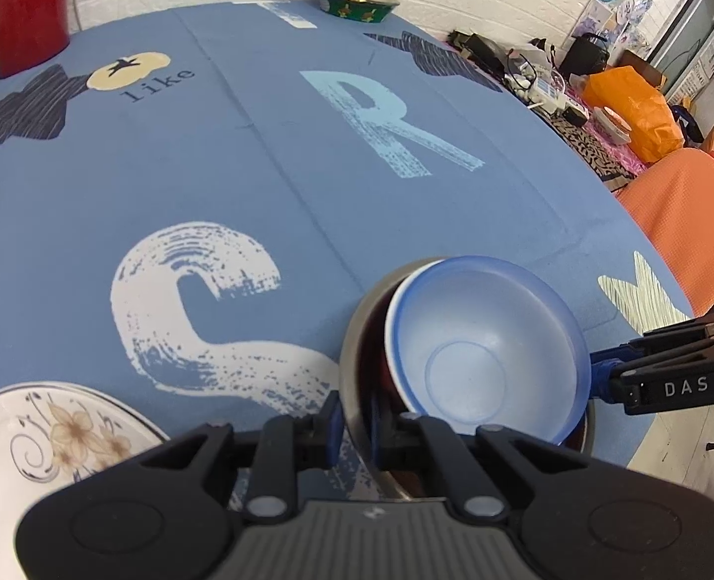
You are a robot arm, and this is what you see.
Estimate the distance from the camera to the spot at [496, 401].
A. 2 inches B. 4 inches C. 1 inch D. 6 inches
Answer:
D
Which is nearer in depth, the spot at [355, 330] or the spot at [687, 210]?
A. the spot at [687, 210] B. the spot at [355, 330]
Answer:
B
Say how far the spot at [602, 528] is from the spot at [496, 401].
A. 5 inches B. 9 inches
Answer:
A
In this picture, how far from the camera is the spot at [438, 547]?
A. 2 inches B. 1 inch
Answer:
A
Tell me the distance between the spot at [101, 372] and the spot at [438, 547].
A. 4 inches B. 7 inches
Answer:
B
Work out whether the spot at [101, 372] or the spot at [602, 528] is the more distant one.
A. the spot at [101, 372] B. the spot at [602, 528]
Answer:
A
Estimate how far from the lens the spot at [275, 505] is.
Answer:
2 inches
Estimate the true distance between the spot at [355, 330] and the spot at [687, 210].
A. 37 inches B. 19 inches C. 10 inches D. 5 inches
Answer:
A
